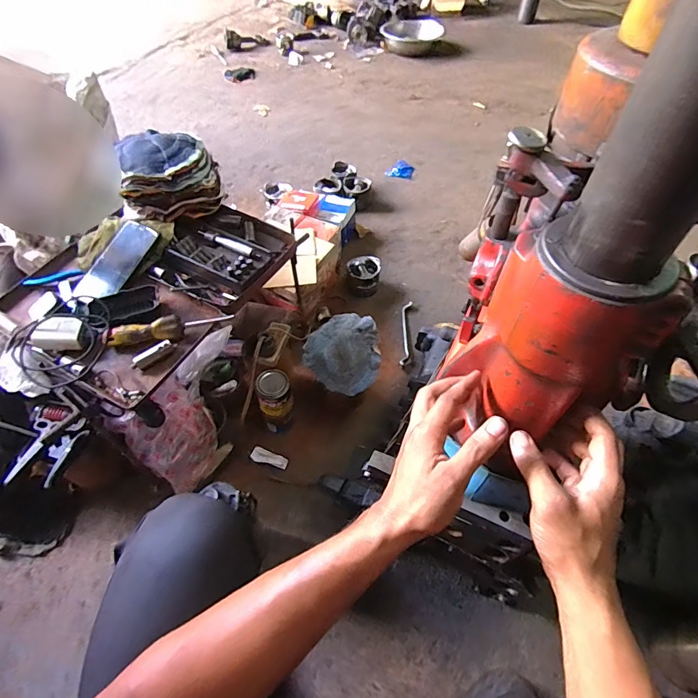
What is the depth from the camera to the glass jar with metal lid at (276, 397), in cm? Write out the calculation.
Opposite edges: (268, 369), (283, 430)
Actual span parallel to the image plane ≈ 13.6 cm
Span in the image = √((283 - 268)² + (430 - 369)²) = 63 px
Focal length ≈ 420 px
Distance from the camera = focal length · actual span / span in the image = 420 · 13.6 / 63 = 90.7 cm
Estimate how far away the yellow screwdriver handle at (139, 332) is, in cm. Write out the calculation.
Opposite edges: (104, 336), (184, 327)
Actual span parallel to the image plane ≈ 12.7 cm
Span in the image = √((184 - 104)² + (336 - 327)²) = 81 px
Distance from the camera = focal length · actual span / span in the image = 420 · 12.7 / 81 = 65.9 cm
